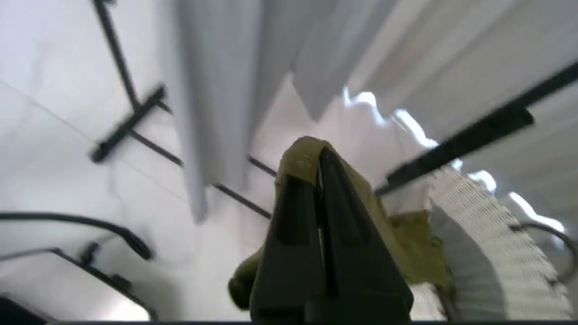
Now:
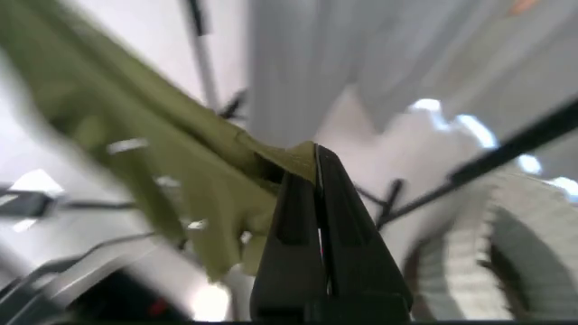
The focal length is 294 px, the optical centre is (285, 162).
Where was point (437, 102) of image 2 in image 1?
[373, 95]
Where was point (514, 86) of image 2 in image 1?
[446, 85]
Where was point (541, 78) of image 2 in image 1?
[469, 79]
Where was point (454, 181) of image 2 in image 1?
[394, 182]
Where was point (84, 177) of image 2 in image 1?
out of view
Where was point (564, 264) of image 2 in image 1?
[486, 256]
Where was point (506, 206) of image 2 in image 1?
[439, 203]
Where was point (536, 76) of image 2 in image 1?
[465, 76]
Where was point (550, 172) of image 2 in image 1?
[473, 167]
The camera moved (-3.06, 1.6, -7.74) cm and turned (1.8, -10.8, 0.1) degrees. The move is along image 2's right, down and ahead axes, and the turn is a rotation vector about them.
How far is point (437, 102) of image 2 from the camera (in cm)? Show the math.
In image 1: (373, 95)
Lens distortion: small
Without the rotation = (373, 95) rotated by (-1.8, 10.8, -0.1) degrees = (437, 100)
Parallax in y = 100 − 102 = -2 px, too small to triangulate
Depth by eye ≈ 126.7 cm
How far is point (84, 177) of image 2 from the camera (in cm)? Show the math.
In image 1: out of view, so can't triangulate
Depth by eye ≈ 103.5 cm
